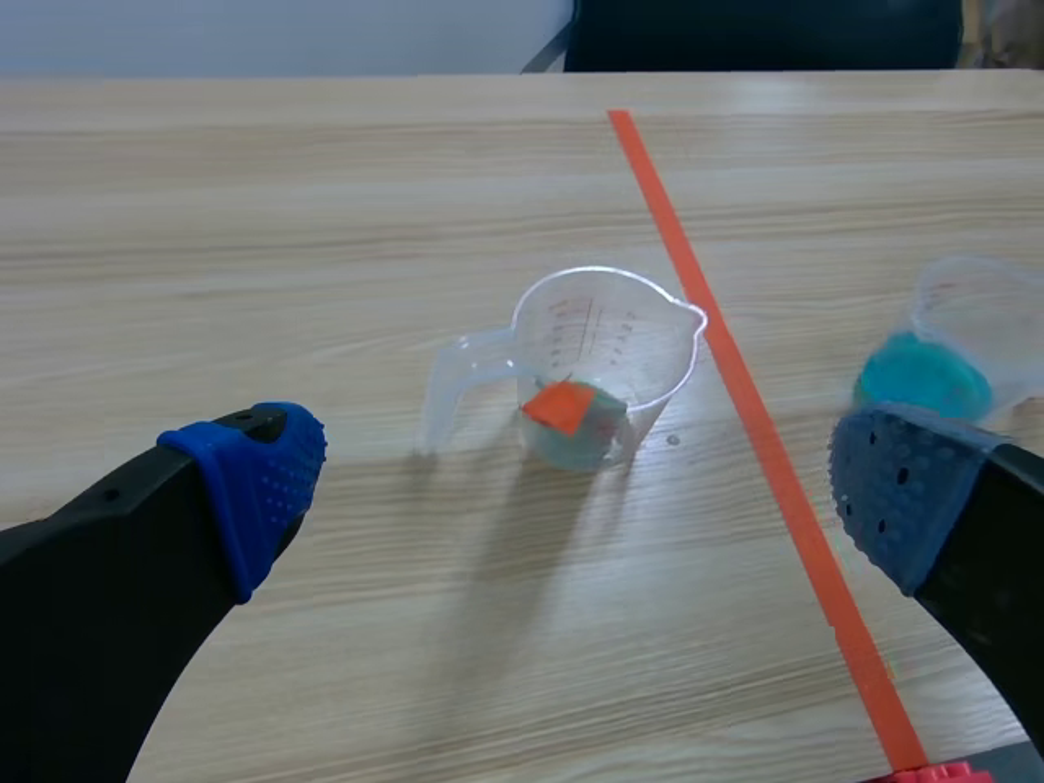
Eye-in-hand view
Pushed sideways the short way to the frame's border, which border does the blue liquid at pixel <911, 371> hit, right or left? Format: JSON Answer: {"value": "right"}
Suppose the camera faces due south. Is the blue liquid on the west or east side of the orange tag at pixel <560, 406>? Format: JSON Answer: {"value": "west"}
Suppose a sheet of paper hides the photo's right half. Would most of the orange tape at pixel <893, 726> be hidden? Format: JSON Answer: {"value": "yes"}
To move the view from the orange tape over to the orange tag at pixel <560, 406>, should the frame pan left or right? Format: JSON Answer: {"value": "left"}
